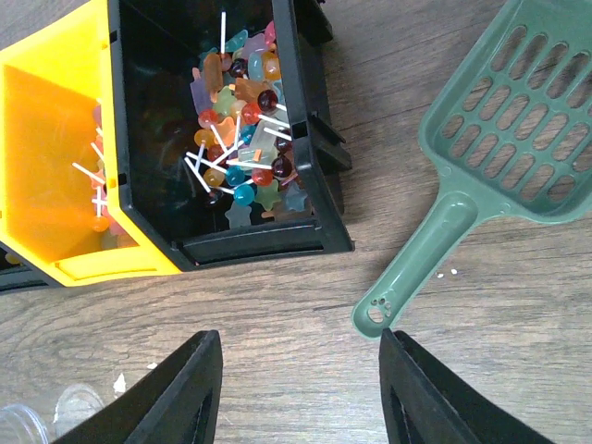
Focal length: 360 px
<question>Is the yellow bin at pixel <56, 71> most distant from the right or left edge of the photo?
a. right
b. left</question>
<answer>a.</answer>
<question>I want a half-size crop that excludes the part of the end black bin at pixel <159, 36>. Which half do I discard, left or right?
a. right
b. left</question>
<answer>b.</answer>
